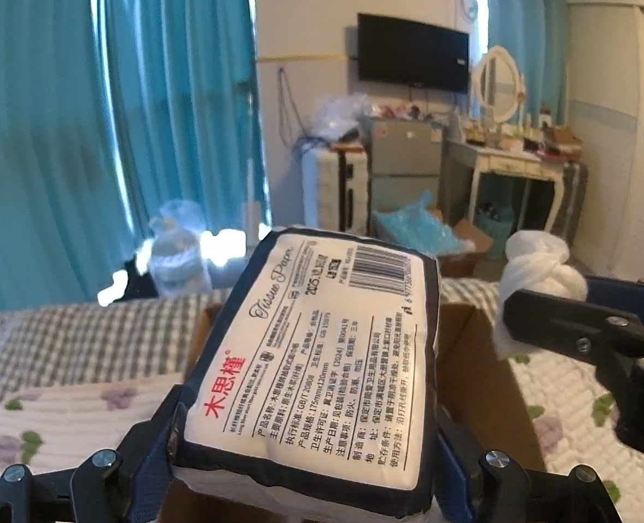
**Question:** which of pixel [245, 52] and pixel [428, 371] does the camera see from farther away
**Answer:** Pixel [245, 52]

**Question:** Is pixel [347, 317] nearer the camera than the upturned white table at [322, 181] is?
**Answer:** I can't answer that: there isn't an upturned white table in the photo.

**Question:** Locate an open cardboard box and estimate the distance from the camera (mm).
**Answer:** [482, 373], 235 millimetres

